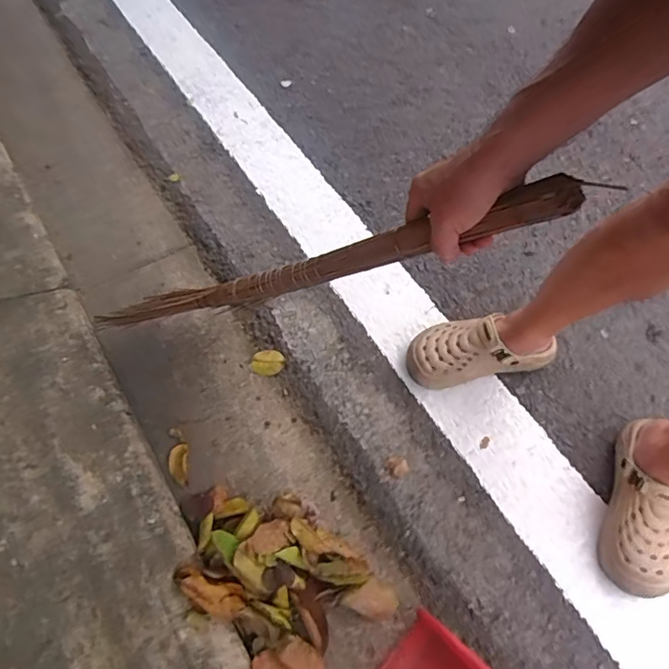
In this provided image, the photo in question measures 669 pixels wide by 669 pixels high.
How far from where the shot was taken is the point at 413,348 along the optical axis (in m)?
0.94

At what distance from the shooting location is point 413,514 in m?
0.85

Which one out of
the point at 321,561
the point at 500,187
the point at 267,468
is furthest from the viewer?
the point at 267,468

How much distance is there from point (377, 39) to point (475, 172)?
1185mm

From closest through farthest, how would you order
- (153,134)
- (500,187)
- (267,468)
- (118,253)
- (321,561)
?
(500,187)
(321,561)
(267,468)
(118,253)
(153,134)

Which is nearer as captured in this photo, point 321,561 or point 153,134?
point 321,561

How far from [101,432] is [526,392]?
0.73 meters

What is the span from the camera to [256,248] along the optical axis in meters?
1.07

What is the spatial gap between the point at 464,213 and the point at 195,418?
63.2 centimetres

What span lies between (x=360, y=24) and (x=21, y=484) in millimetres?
1376

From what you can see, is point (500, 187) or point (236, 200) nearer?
point (500, 187)

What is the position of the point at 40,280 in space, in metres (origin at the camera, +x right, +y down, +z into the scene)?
(-0.551, -0.102, 0.962)

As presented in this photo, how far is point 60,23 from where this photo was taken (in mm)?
1367

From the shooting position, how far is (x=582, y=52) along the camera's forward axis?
400 mm

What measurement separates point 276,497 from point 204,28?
126.1cm

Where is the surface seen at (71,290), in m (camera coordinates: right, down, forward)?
(-0.500, -0.084, 0.975)

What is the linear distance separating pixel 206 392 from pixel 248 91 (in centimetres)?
80.2

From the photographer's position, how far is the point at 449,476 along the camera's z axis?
883 millimetres

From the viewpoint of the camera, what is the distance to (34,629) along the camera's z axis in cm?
65.8

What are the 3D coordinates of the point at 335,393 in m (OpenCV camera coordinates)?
(0.002, 0.104, 0.939)

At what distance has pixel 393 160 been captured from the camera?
119.3cm

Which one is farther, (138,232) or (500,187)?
(138,232)

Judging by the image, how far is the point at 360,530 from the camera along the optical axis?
850mm
